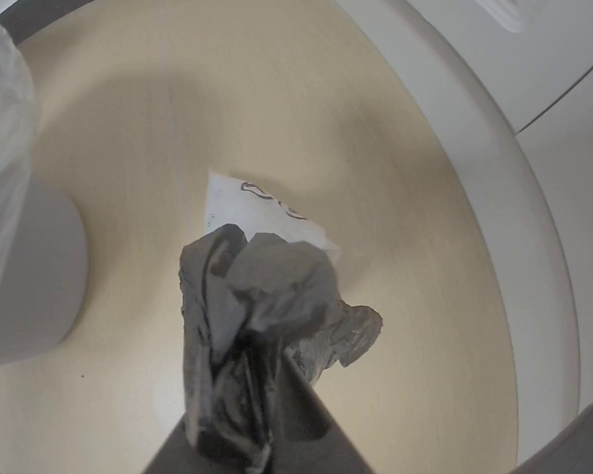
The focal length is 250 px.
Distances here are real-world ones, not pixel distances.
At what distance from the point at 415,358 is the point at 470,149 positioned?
0.191m

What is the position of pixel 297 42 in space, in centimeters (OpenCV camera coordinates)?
(1.0, -24.0, 25.5)

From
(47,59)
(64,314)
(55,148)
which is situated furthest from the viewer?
(47,59)

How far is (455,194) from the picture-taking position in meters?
0.229

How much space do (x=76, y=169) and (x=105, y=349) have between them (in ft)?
0.630

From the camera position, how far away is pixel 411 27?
194 millimetres

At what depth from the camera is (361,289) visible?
20.0 centimetres

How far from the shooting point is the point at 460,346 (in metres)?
0.198

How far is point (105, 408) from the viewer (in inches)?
5.99

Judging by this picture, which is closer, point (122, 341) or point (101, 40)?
point (122, 341)

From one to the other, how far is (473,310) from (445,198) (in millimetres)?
108

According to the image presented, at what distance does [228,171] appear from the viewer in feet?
0.692

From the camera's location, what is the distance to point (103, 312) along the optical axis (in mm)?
172

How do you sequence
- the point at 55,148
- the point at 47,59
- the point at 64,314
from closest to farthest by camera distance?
1. the point at 64,314
2. the point at 55,148
3. the point at 47,59

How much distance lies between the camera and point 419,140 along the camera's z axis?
0.238 meters

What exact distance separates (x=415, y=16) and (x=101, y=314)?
1.338 ft

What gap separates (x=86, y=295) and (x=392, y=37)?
42.3 cm

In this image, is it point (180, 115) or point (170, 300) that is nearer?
point (170, 300)

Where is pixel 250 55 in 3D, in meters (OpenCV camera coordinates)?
(-0.047, -0.215, 0.244)

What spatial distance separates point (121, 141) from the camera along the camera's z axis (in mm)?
207

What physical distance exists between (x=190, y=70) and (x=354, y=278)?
284 millimetres

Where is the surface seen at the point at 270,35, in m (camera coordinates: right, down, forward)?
(-0.023, -0.255, 0.255)

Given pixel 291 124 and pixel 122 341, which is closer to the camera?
pixel 122 341
